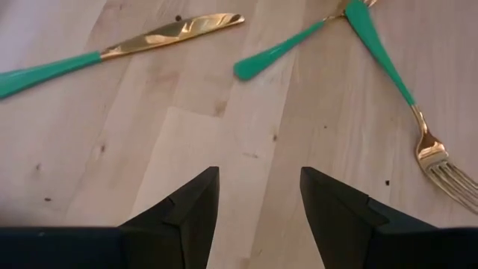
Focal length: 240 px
Horizontally speaking, is the knife at (112, 49) between the fork at (429, 149) and the left edge of the image?
Options: no | yes

yes

If the fork at (429, 149) swapped spots with whatever lies at the centre of the frame, would the centre item head left or right?
Options: right | left

right

Would rotating the camera to the right push the knife at (112, 49) further from the centre of view?
Options: no | yes

yes

